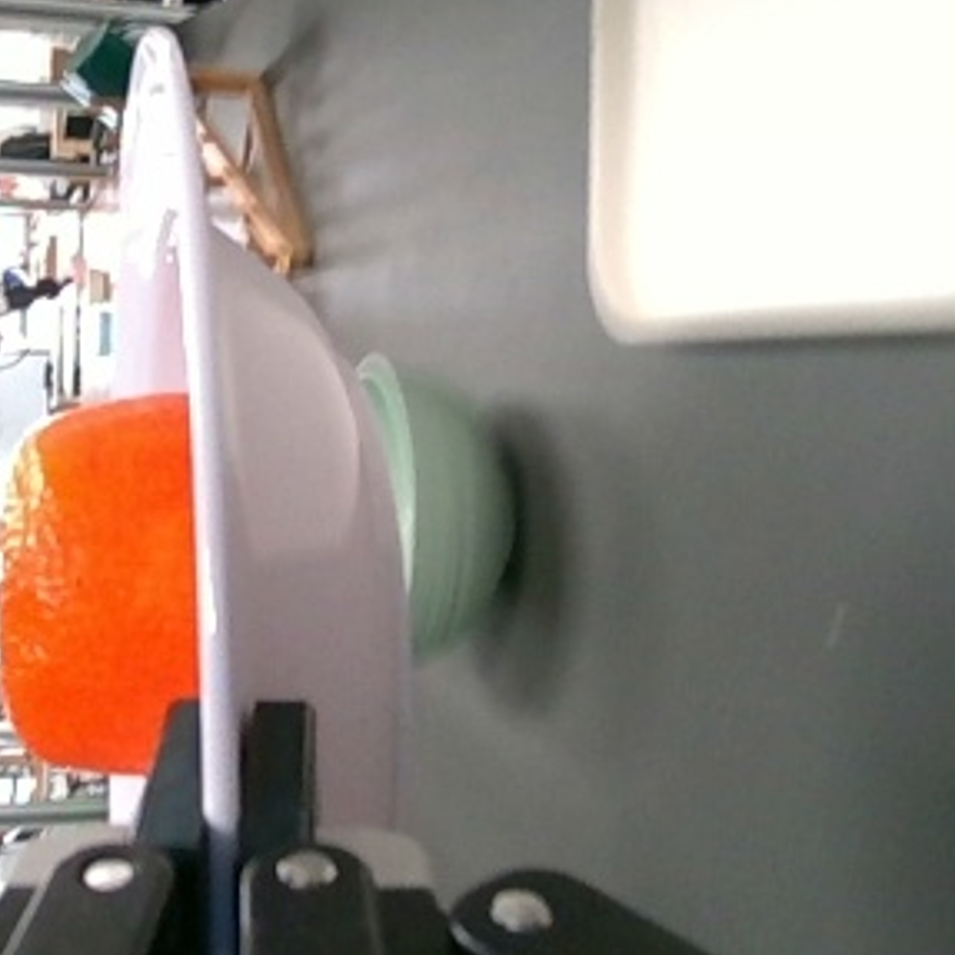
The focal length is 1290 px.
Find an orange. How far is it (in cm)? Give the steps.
Position in the image: (101, 653)
Edges: (90, 406), (101, 769)
Apparent size = sqrt((101 - 90)^2 + (769 - 406)^2) = 363 px
Actual size ≈ 6.0 cm
Distance from the camera = focal length * actual size / apparent size = 1290 * 6.0 / 363 = 21.3 cm
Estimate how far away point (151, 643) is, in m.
0.198
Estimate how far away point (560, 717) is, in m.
0.492
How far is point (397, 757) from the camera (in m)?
0.173
